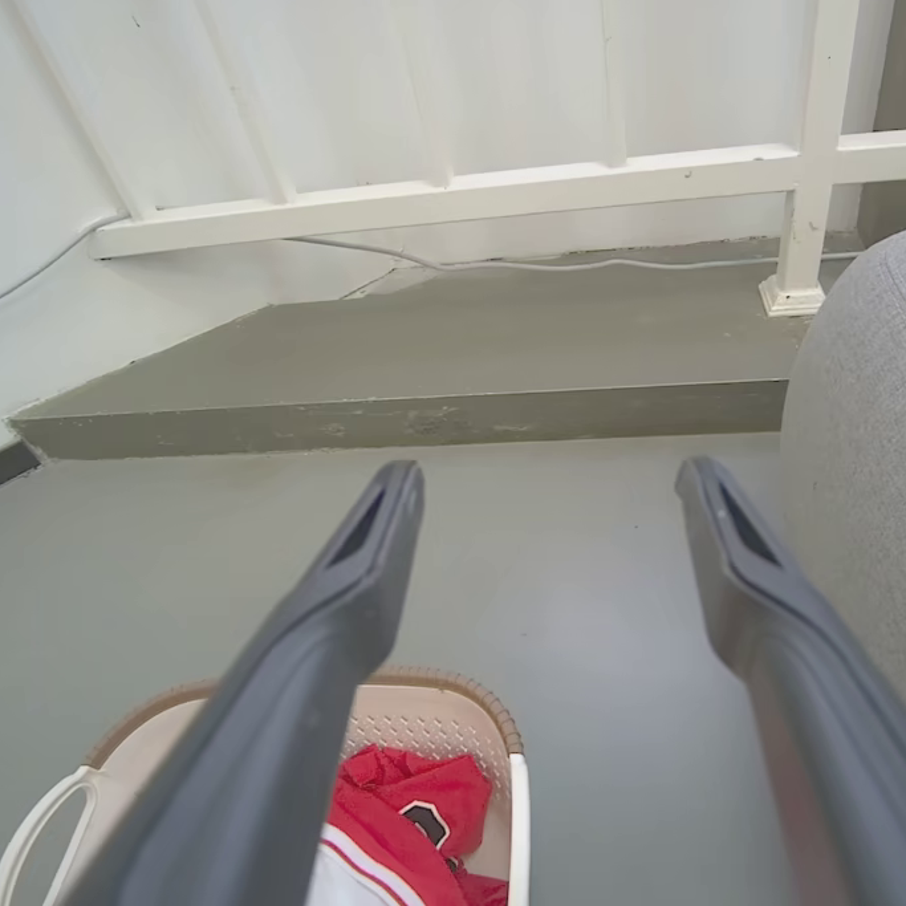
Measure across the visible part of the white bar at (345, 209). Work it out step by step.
Real size ≈ 80.0 cm
Endpoints: (94, 234), (799, 165)
Size in the image = √((799 - 94)² + (234 - 165)²) = 708 px
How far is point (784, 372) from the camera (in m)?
0.668
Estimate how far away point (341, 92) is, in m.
0.864
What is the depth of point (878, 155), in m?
0.631
